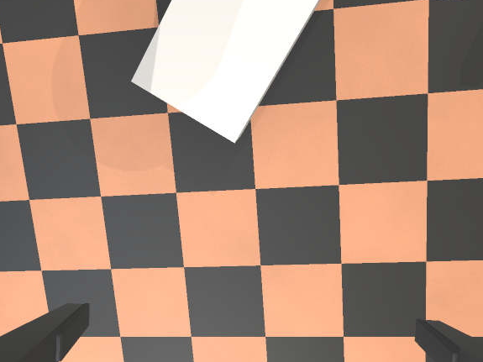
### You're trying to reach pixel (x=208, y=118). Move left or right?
The side of the gripper that pixel (x=208, y=118) is on is the left.

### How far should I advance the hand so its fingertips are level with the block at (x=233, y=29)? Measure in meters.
Measured along the approach axis, the fingertips are short of the block at (x=233, y=29) by 0.025 meters.

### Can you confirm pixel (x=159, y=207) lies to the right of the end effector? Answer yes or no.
no

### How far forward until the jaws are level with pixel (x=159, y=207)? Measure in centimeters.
The along-axis distance from the fingertips to pixel (x=159, y=207) works out to 6.3 centimeters.

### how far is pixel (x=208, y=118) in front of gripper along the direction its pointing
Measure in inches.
The approach depth from the fingertips to pixel (x=208, y=118) is about 1.2 inches.

